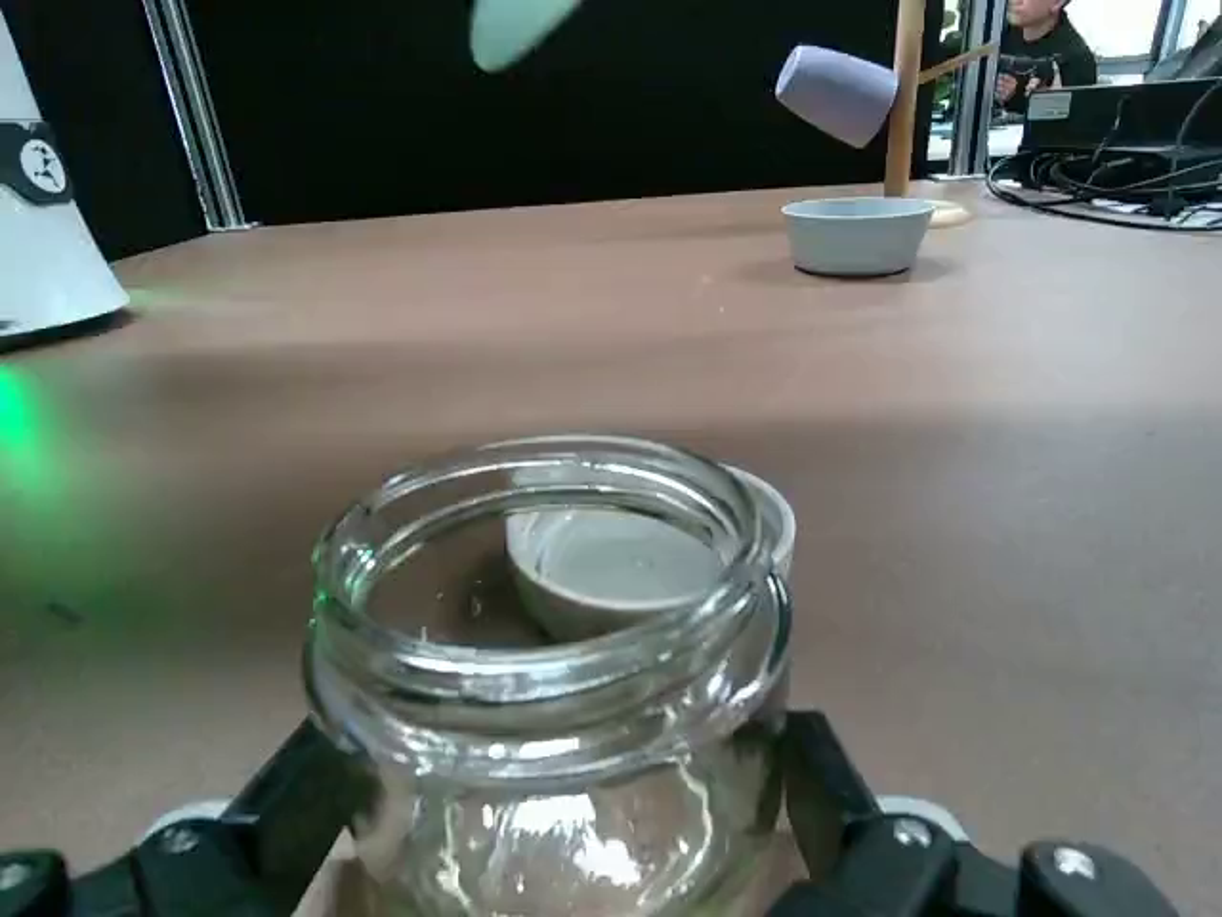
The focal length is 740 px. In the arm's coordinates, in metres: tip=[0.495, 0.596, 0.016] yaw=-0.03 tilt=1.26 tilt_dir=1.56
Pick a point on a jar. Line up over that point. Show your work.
Jar: pixel (592, 778)
Where the gripper would land: (579, 773)
Gap right in the image ≈ 0.007 m
Gap up in the image ≈ -0.035 m
Image right, in the arm's axes = (cos(yaw), sin(yaw)) = (cos(-0.03), sin(-0.03)) = (1.000, -0.030)
Image up, in the arm's axes = (-sin(yaw), cos(yaw)) = (0.030, 1.000)
Move = gap right × image right + gap up × image up = 0.007 × (1.000, -0.030) + (-0.035) × (0.030, 1.000) = (0.006, -0.035) m
Goal = tip + move = (0.495, 0.596) + (0.006, -0.035) = (0.501, 0.561) m
Distance to move = √(0.006² + (-0.035)²) = 0.036 m
Lined up already (within 0.02 m)? 0.036 ≥ 0.02, so no
